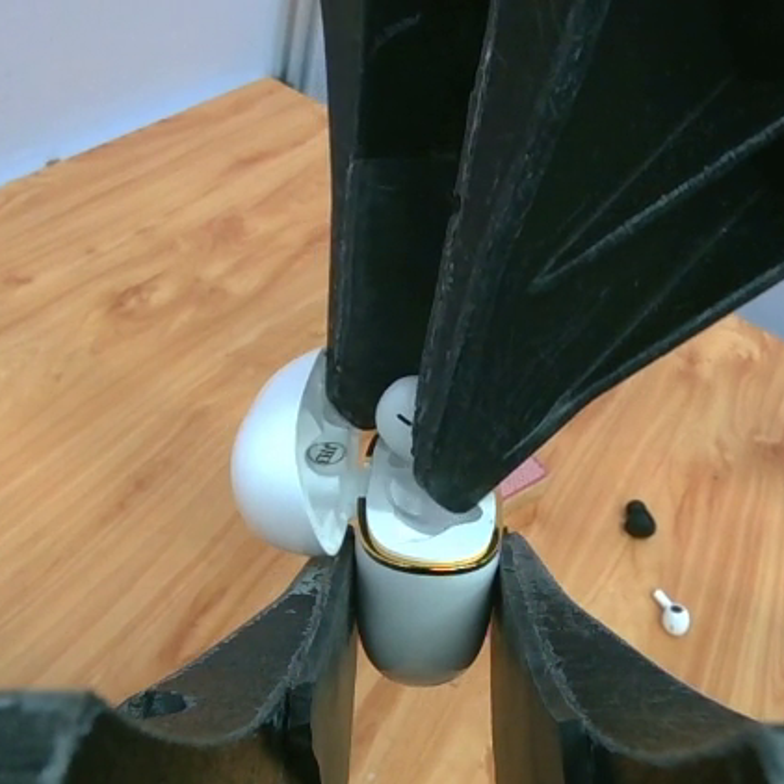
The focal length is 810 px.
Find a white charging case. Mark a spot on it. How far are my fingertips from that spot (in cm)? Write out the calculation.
Where the fingertips would meet: at (428, 547), depth ≈ 14.9 cm
White charging case: at (309, 487), depth ≈ 11.6 cm
Forward = object depth − fingertip depth = 11.6 − 14.9 = -3.3 cm
Right of the fingertips ≈ -1.7 cm
Down from the fingertips ≈ -1.2 cm
Total distance = √(forward² + right² + down²) = √((-3.3)² + (-1.7)² + (-1.2)²) = 3.9 cm
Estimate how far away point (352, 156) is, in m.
0.125
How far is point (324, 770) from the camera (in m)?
0.085
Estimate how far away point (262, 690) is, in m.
0.079
